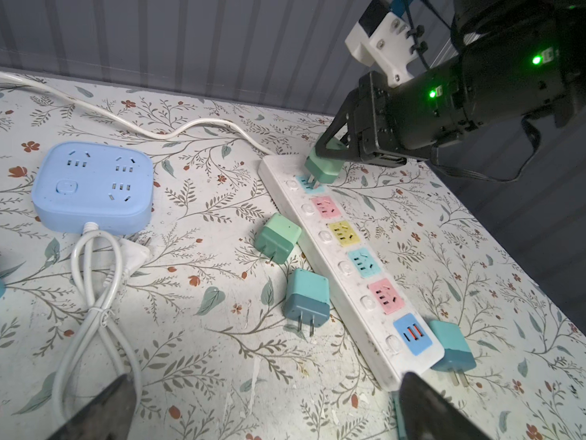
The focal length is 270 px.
Q1. How far should the end effector advance along its axis to be level with the plug?
Options: 267 millimeters | 171 millimeters
A1. 267 millimeters

Q2. How far should the end effector advance along its axis to be level with the white power strip?
Options: 196 millimeters | 55 millimeters | 84 millimeters | 128 millimeters
A2. 196 millimeters

Q3. Side of the plug with respect to the end effector: left or right?
Options: right | left
A3. right

Q4. Sideways move to line up with the white power strip, please.
Options: right: 100 millimeters | left: 100 millimeters
A4. right: 100 millimeters

